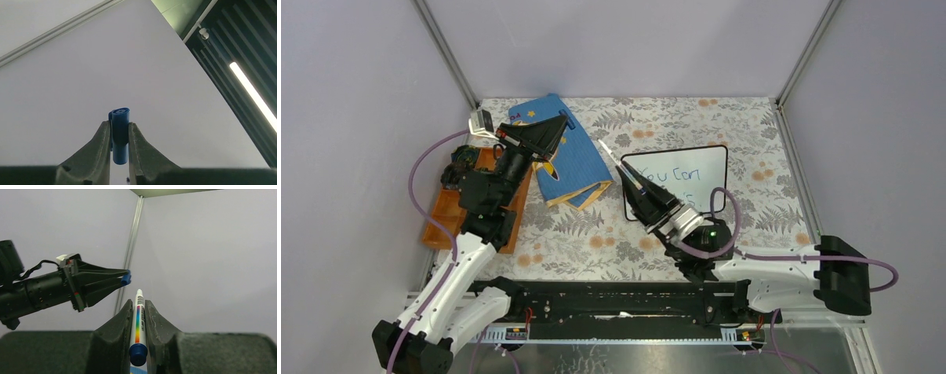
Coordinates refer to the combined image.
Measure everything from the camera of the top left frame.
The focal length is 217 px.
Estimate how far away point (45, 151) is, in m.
0.846
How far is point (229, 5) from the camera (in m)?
2.426
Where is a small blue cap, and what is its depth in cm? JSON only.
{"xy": [119, 123], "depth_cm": 14.1}
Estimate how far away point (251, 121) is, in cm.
294.7
